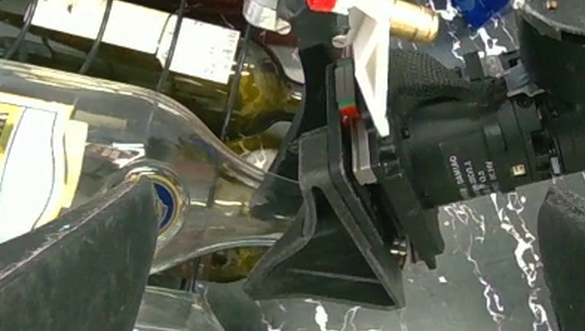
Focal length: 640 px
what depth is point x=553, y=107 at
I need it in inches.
around 8.4in
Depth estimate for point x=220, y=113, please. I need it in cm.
around 41.2cm
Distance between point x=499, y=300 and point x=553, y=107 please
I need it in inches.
around 12.3in
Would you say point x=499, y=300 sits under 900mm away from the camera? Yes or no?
yes
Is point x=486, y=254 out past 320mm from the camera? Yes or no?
yes
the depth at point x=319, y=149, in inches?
around 9.2in
